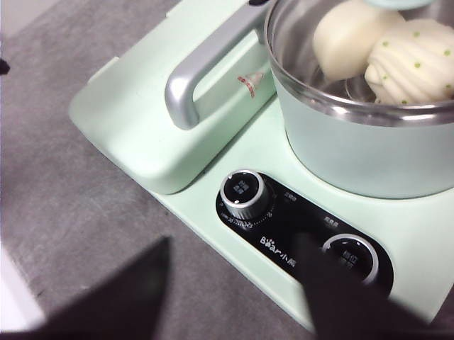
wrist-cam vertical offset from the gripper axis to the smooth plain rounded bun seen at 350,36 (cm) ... 7.7 up
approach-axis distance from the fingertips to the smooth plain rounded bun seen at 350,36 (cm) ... 13.1
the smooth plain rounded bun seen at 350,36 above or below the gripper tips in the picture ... above
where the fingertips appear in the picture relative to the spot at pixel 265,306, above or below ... above
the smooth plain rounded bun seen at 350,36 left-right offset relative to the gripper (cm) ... 7.9 right
